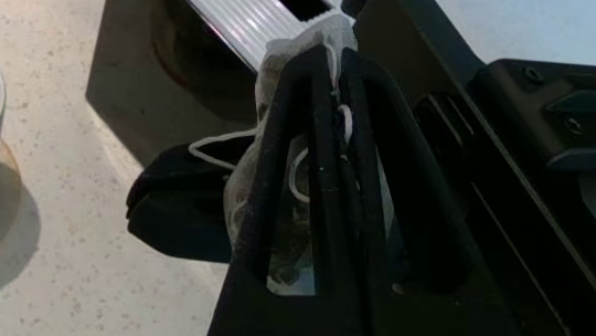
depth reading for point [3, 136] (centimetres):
47
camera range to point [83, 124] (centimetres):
49
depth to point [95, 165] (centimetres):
48
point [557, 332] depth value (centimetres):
16
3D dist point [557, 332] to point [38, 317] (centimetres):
33
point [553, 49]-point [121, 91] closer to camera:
point [121, 91]
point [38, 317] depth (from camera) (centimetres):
42
